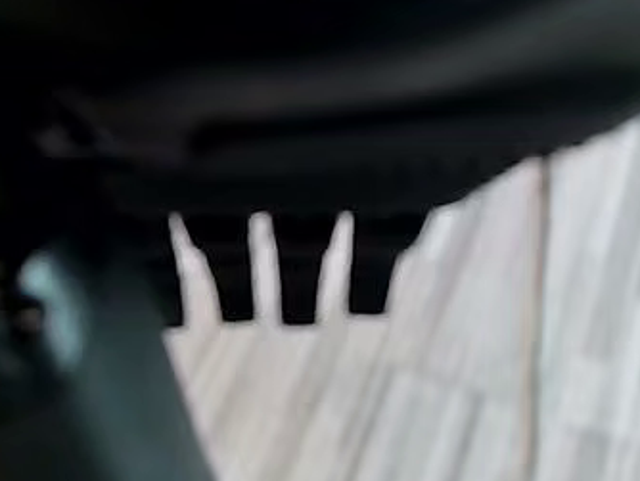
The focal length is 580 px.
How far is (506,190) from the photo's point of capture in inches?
32.51

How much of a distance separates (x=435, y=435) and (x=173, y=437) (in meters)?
0.60

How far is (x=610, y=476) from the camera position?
59.1 centimetres

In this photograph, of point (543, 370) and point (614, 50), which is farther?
point (543, 370)

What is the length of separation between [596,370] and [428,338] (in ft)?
0.63

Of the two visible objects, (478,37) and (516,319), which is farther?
(516,319)

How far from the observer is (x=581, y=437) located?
0.62m

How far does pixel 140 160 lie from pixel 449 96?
1.33 inches

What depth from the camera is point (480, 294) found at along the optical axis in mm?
737

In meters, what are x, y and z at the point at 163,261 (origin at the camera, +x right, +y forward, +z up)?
(-0.029, 0.105, -0.004)

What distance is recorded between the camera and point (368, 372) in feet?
2.26

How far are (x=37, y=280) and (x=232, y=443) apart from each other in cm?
63.3

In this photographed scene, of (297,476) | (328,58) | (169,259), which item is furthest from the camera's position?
(297,476)

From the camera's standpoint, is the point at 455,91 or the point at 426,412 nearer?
the point at 455,91

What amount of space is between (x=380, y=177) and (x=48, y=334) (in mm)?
45

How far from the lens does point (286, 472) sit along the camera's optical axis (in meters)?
0.63

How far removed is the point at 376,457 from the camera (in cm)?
62.6

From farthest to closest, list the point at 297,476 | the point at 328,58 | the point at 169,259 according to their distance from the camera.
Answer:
the point at 297,476, the point at 169,259, the point at 328,58

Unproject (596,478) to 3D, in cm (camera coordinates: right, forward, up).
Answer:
(29.1, 59.1, -25.0)

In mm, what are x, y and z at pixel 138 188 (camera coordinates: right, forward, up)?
(-22, 72, 6)

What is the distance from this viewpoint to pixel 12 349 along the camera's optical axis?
0.224ft

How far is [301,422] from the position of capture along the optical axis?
26.01 inches

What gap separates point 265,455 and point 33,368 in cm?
61.9
